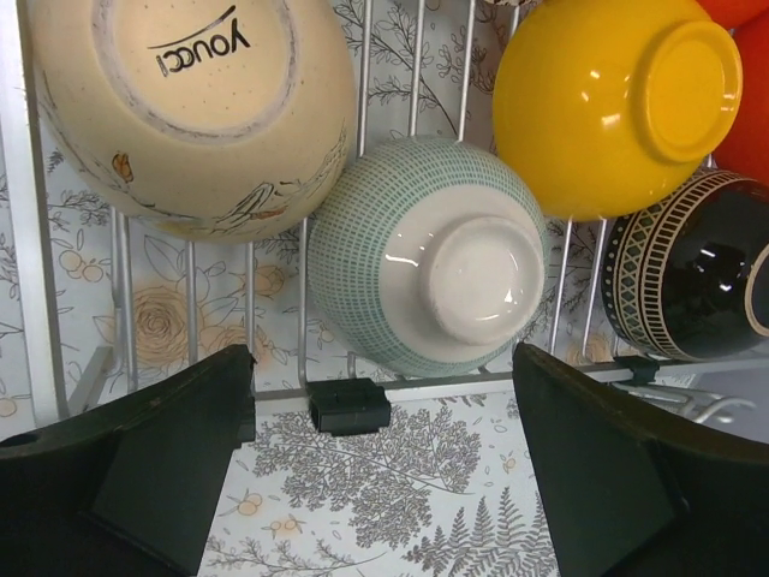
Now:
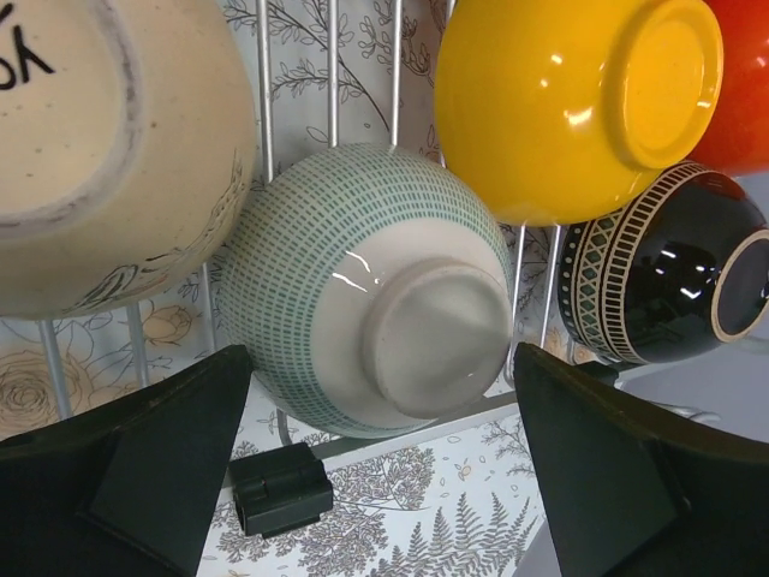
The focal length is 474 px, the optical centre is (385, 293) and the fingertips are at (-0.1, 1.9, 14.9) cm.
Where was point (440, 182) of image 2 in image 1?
[491, 162]
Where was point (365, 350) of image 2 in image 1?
[422, 278]
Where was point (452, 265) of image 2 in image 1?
[495, 217]
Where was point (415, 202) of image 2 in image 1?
[469, 172]
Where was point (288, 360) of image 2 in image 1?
[360, 288]
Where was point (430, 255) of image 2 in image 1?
[479, 211]
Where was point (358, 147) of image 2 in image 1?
[431, 137]
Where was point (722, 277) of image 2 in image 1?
[754, 271]
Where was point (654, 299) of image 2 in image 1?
[695, 298]
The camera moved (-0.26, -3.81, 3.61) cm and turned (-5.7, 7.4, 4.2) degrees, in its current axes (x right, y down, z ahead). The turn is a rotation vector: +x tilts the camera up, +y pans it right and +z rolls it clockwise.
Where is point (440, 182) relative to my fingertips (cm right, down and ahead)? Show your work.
Match in image 1: (491, 162)
Lens distortion: small
With the camera's turn undone = (491, 162) rotated by (5.7, -7.4, -4.2) degrees = (419, 107)
Parallax in y = 107 − 182 = -75 px
Pixels from centre = 107 − 293 = -186 px
Depth = (focal length × move down − pixels from centre × move ahead) ÷ parallax = (474 × (-3.81) − (-186) × 3.61) ÷ (-75) = (-1805.94 − (-671.46)) ÷ (-75) = -1134.48 ÷ (-75) = 15.1 cm
Right of the camera = (x − centre x) × depth ÷ focal length = (440 − 385) × 15.1 ÷ 474 = 1.8 cm
Down from the camera = (y − centre y) × depth ÷ focal length = (182 − 293) × 15.1 ÷ 474 = -3.5 cm
From the fingertips = (right, down, depth) − fingertips = (1.8, -3.5, 15.1) − (-0.1, 1.9, 14.9) = (1.9, -5.4, 0.2) cm
Between the fingers? no
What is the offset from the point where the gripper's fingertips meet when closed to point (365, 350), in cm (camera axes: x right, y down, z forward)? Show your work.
Match in image 1: (422, 278)
Lens distortion: small
With the camera's turn undone = (422, 278) rotated by (5.7, -7.4, -4.2) degrees = (358, 230)
Parallax in y = 230 − 350 = -120 px
Pixels from centre = 230 − 293 = -63 px
Depth = (focal length × move down − pixels from centre × move ahead) ÷ parallax = (474 × (-3.81) − (-63) × 3.61) ÷ (-120) = (-1805.94 − (-227.43)) ÷ (-120) = -1578.51 ÷ (-120) = 13.2 cm
Right of the camera = (x − centre x) × depth ÷ focal length = (365 − 385) × 13.2 ÷ 474 = -0.6 cm
Down from the camera = (y − centre y) × depth ÷ focal length = (350 − 293) × 13.2 ÷ 474 = 1.6 cm
From the fingertips = (right, down, depth) − fingertips = (-0.6, 1.6, 13.2) − (-0.1, 1.9, 14.9) = (-0.5, -0.3, -1.7) cm
Between the fingers? maybe
